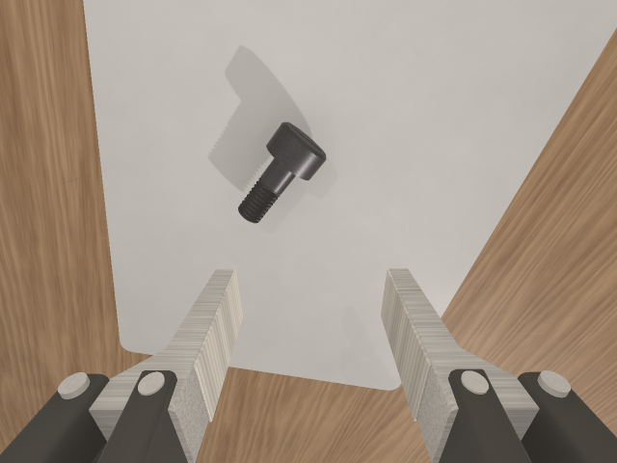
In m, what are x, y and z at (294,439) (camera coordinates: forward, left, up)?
(0.396, 0.020, -0.293)

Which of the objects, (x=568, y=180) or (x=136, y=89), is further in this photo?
(x=568, y=180)

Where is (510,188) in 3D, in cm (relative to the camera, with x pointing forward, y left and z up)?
(22.5, -16.2, 3.4)

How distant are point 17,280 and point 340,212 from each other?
1.023 ft

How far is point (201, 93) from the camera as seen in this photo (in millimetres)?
193

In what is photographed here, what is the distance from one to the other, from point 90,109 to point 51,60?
1.31 inches

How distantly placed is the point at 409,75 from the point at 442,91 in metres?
0.026

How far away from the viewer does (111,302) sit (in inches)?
11.04

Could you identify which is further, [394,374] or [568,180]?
[394,374]

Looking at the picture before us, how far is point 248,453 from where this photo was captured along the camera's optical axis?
414mm

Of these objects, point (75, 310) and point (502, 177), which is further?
point (75, 310)

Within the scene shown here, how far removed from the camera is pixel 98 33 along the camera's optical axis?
0.177m

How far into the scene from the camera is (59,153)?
213 mm

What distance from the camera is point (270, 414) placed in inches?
14.49

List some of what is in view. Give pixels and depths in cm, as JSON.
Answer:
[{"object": "bolt", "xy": [277, 176], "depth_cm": 19.1}]

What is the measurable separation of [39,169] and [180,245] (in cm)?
11.8

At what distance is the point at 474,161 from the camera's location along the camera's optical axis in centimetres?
21.5

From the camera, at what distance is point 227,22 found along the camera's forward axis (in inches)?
6.89
